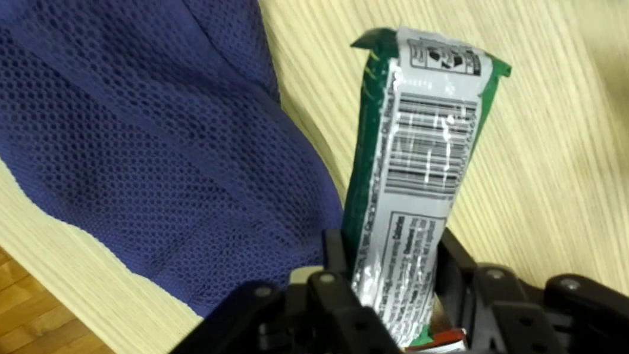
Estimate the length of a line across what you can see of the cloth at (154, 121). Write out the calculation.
True size ≈ 17.6 cm
Edge pixels: (16, 180), (273, 71)
Size in pixels = √((273 − 16)² + (180 − 71)²) = 279 px
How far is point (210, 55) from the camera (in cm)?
24.8
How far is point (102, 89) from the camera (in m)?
0.23
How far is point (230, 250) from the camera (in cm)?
32.0
